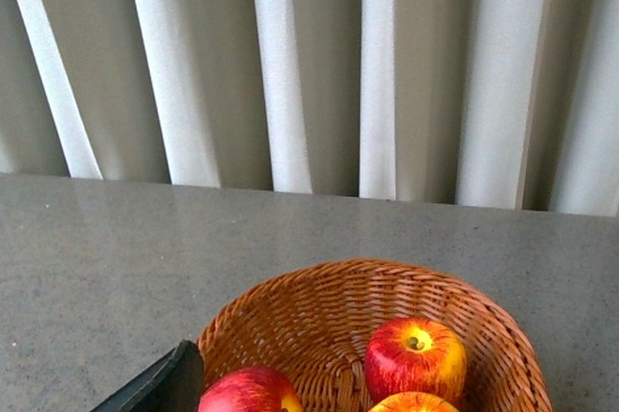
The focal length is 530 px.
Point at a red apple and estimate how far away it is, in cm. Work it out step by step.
Pixel: (413, 353)
Endpoints: (366, 359), (465, 362)
Apparent size = √((465 - 366)² + (362 - 359)²) = 99 px
True size ≈ 6.5 cm
Depth = focal length · true size / apparent size = 530 · 6.5 / 99 = 34.8 cm
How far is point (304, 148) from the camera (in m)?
0.667
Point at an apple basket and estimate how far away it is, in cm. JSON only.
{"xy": [308, 320], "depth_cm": 43.5}
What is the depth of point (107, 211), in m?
0.672
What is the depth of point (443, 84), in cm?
62.3
